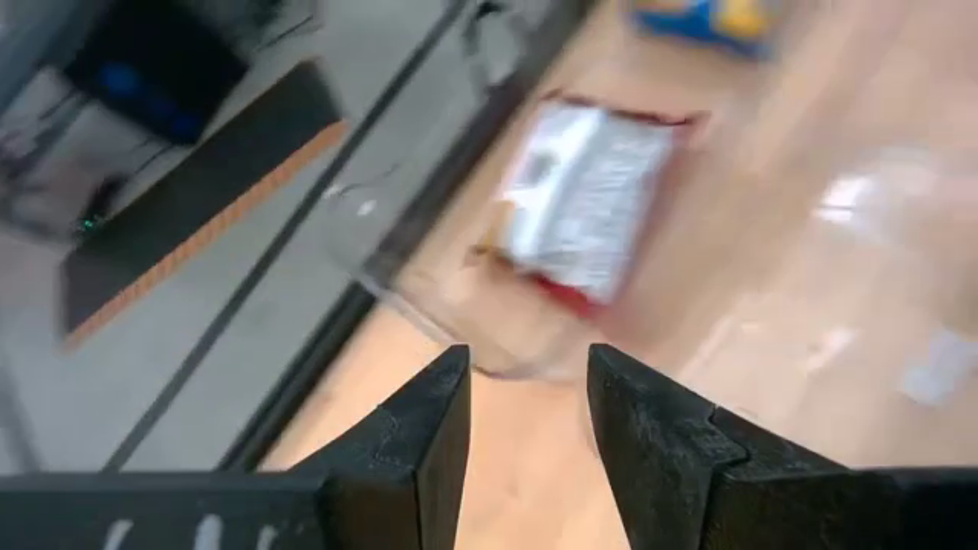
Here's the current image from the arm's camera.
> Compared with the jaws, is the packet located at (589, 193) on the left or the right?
right
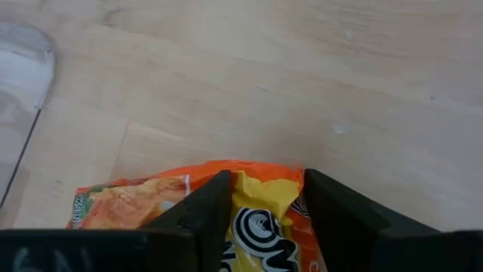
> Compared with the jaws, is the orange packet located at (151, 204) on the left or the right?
left
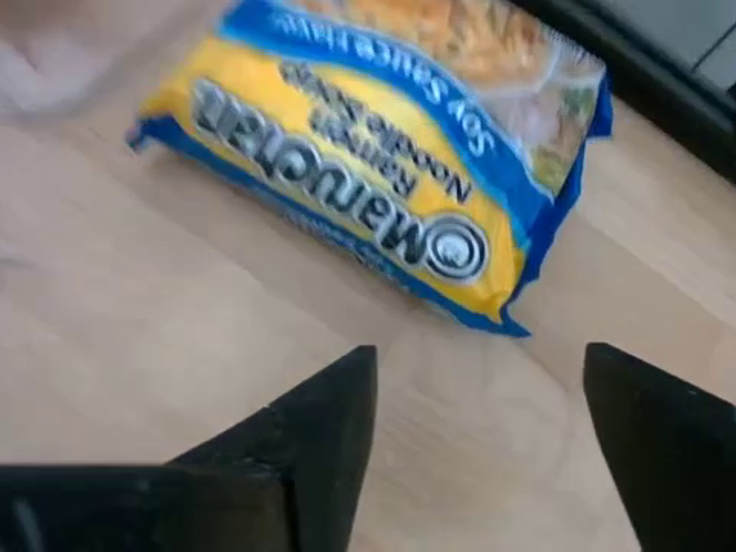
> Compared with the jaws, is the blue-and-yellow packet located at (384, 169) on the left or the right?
left
